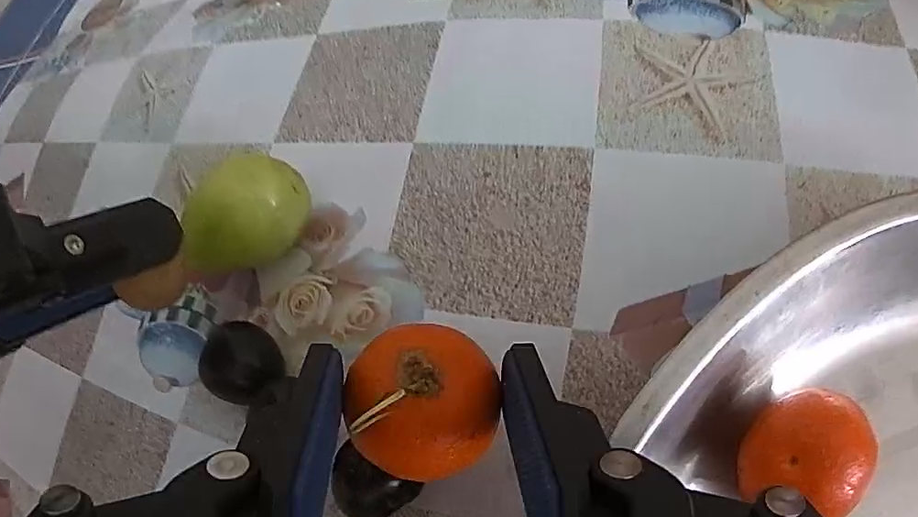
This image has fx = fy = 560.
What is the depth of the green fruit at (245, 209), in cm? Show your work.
Actual size ≈ 4.0 cm
Edge pixels: (245, 153), (245, 267)
Apparent size = 267 - 153 = 114 px
Depth = focal length * actual size / apparent size = 560 * 4.0 / 114 = 19.6 cm
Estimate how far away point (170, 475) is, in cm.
18.0
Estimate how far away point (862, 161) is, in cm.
14.6
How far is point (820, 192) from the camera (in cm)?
14.9
